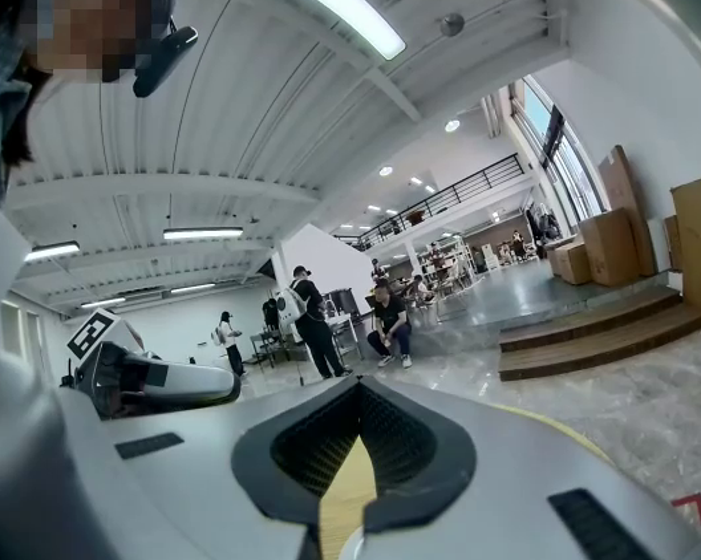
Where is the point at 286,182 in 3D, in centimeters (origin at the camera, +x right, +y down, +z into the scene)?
(-91.9, -137.8, 262.9)

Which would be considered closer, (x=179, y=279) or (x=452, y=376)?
(x=452, y=376)

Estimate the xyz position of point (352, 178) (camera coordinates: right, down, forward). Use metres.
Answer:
(0.018, -1.395, 2.586)

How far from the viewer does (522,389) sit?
103.6 centimetres

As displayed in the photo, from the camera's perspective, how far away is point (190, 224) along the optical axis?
2618 mm

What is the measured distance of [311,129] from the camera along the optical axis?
1.823 metres

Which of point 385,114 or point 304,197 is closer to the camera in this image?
point 385,114

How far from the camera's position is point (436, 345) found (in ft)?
7.215

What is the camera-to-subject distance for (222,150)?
5.431 ft

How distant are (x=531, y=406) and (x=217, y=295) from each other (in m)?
6.361

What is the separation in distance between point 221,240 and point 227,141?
249.5 cm

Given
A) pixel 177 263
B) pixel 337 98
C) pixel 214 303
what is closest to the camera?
pixel 337 98

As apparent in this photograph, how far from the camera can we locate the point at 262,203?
9.558 feet

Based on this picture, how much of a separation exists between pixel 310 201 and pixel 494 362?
3156 millimetres

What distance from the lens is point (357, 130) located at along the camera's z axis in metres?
2.020

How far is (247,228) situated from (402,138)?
305.1 cm

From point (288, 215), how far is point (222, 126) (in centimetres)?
223.8

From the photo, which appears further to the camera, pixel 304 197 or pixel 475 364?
pixel 304 197

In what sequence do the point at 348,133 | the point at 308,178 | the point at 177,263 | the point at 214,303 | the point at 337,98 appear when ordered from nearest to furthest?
the point at 337,98
the point at 348,133
the point at 308,178
the point at 177,263
the point at 214,303

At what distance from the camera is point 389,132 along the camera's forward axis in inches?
80.77

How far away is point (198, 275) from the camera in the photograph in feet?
14.455

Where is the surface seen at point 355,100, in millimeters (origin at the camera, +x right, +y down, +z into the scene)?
(25, -1751, 1569)

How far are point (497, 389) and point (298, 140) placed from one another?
2.986 meters
